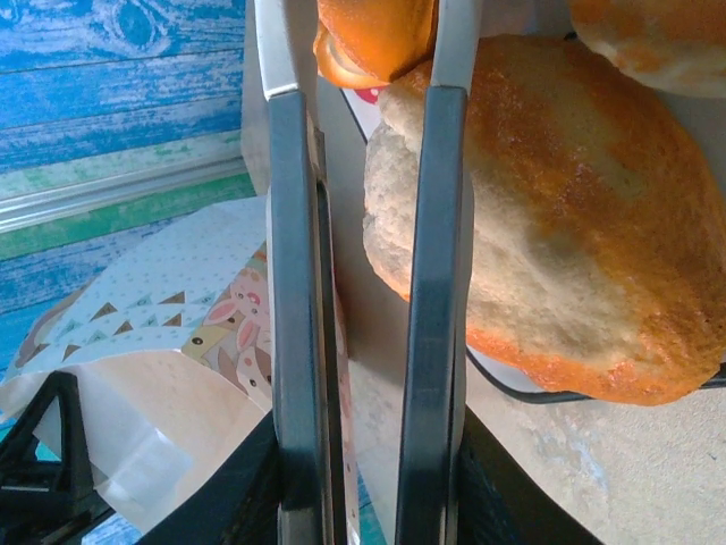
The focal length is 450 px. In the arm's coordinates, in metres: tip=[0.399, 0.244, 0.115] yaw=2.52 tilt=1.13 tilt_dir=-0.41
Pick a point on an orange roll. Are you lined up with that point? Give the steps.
Orange roll: pixel (374, 40)
Where the gripper would land, going straight down: (547, 343)
Error right in the image ≈ -0.079 m
Error up in the image ≈ 0.057 m
Image right, in the arm's axes = (cos(yaw), sin(yaw)) = (cos(2.52), sin(2.52)) = (-0.813, 0.582)
Image up, in the arm's axes = (-sin(yaw), cos(yaw)) = (-0.582, -0.813)
Move = error right × image right + error up × image up = -0.079 × (-0.813, 0.582) + 0.057 × (-0.582, -0.813) = (0.031, -0.092) m
Target = tip + move = (0.399, 0.244) + (0.031, -0.092) = (0.430, 0.152) m
Length of the move = √(0.031² + (-0.092)²) = 0.097 m
Lined up (within 0.02 m)? 0.097 ≥ 0.02, so no
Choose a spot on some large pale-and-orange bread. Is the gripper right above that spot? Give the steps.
Large pale-and-orange bread: pixel (567, 227)
Where the gripper would land, going straight down: (547, 343)
Error right in the image ≈ -0.008 m, ignoring height (the point only appears right of the landing spot because of the viewpoint)
Error up in the image ≈ 0.029 m
Image right, in the arm's axes = (cos(yaw), sin(yaw)) = (cos(2.52), sin(2.52)) = (-0.813, 0.582)
Image up, in the arm's axes = (-sin(yaw), cos(yaw)) = (-0.582, -0.813)
Move = error right × image right + error up × image up = -0.008 × (-0.813, 0.582) + 0.029 × (-0.582, -0.813) = (-0.010, -0.028) m
Target = tip + move = (0.399, 0.244) + (-0.010, -0.028) = (0.389, 0.216) m
Length of the move = √((-0.010)² + (-0.028)²) = 0.030 m
Lined up (within 0.02 m)? 0.030 ≥ 0.02, so no
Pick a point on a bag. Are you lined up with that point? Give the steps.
Bag: pixel (148, 307)
Where the gripper would land, going straight down: (547, 343)
Error right in the image ≈ -0.183 m
Error up in the image ≈ -0.094 m, ignoring height (the point only appears above the landing spot because of the viewpoint)
Image right, in the arm's axes = (cos(yaw), sin(yaw)) = (cos(2.52), sin(2.52)) = (-0.813, 0.582)
Image up, in the arm's axes = (-sin(yaw), cos(yaw)) = (-0.582, -0.813)
Move = error right × image right + error up × image up = -0.183 × (-0.813, 0.582) + (-0.094) × (-0.582, -0.813) = (0.203, -0.030) m
Target = tip + move = (0.399, 0.244) + (0.203, -0.030) = (0.602, 0.214) m
Length of the move = √(0.203² + (-0.030)²) = 0.205 m
Lined up (within 0.02 m)? 0.205 ≥ 0.02, so no
